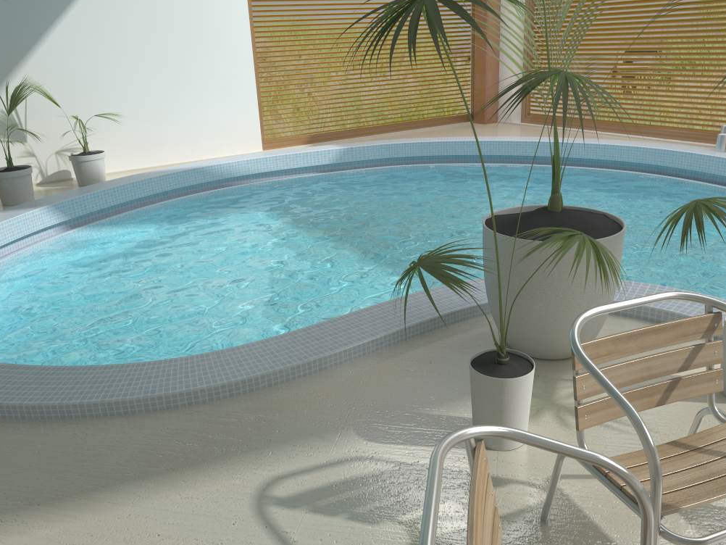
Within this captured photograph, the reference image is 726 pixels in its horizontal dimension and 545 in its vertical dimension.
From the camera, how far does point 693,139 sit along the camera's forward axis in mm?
8498

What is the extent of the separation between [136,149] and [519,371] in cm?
727

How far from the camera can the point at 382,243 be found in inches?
230

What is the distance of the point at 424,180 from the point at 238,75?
9.85ft

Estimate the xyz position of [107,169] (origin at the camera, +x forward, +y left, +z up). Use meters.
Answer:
(8.29, 3.29, 1.33)

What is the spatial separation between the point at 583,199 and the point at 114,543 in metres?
6.07

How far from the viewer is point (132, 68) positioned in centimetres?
813

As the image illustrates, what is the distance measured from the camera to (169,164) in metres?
8.68

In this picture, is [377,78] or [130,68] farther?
[377,78]

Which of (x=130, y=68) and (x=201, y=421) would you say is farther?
(x=130, y=68)

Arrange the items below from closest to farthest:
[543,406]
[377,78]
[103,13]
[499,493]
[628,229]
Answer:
[499,493] → [543,406] → [628,229] → [103,13] → [377,78]

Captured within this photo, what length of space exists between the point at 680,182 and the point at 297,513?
6.88 m

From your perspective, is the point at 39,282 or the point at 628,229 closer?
the point at 39,282

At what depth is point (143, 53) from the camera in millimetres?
8146

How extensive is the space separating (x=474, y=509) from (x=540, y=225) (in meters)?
1.95

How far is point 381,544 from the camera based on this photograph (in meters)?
2.05

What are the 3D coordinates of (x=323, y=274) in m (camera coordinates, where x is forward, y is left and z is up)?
(5.17, 0.32, -0.01)

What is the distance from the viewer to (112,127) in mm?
8192

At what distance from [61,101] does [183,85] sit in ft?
4.97

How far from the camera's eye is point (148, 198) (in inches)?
305

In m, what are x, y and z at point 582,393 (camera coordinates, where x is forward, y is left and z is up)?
(1.84, -0.63, -0.35)

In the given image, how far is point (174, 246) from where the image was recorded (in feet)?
20.0

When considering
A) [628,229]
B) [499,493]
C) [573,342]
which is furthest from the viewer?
[628,229]
